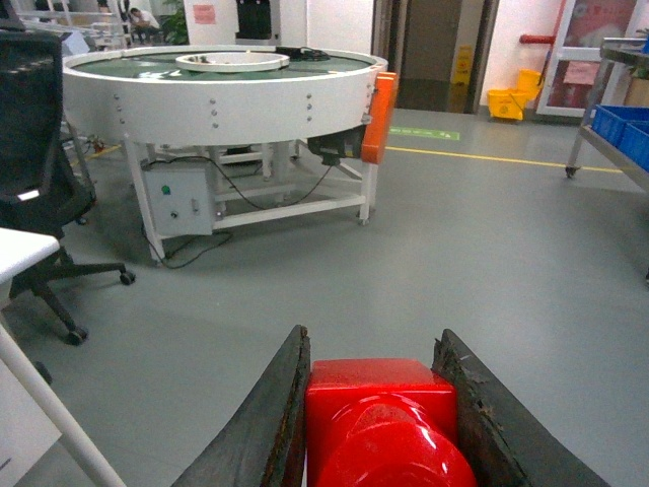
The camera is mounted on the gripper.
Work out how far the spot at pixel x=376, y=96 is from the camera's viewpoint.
195 centimeters

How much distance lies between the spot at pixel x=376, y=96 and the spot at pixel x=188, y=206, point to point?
102 centimeters

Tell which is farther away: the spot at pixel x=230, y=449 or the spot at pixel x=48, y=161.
The spot at pixel x=48, y=161

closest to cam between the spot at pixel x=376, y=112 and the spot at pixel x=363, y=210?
The spot at pixel x=376, y=112

